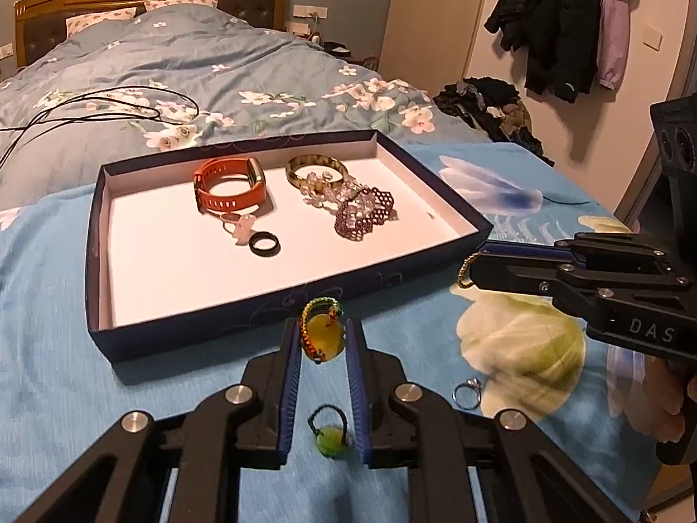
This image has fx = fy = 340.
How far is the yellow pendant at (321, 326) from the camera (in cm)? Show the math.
Real size: about 2.4 cm
Opposite edges: (318, 297), (326, 361)
Size in the image = sqrt((326 - 318)^2 + (361 - 297)^2) = 64 px
Depth = focal length * real size / size in the image = 340 * 2.4 / 64 = 12.8 cm
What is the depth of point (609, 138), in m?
1.06
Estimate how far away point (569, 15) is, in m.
0.90
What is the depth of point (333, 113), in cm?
76.4
